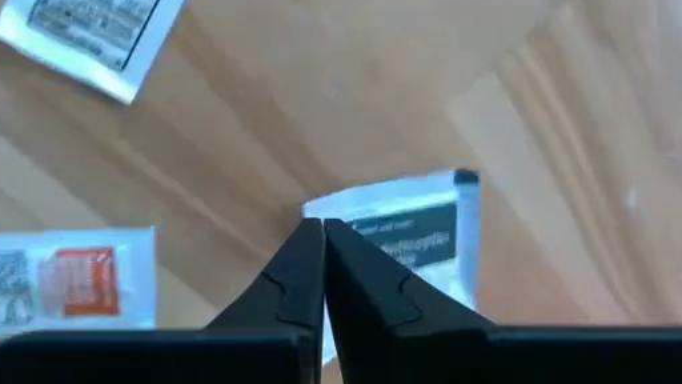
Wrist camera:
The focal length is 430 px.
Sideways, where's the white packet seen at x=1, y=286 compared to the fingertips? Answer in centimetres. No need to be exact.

9cm to the left

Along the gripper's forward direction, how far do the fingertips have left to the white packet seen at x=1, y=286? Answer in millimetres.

Approximately 5mm

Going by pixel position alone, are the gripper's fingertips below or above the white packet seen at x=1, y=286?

Above

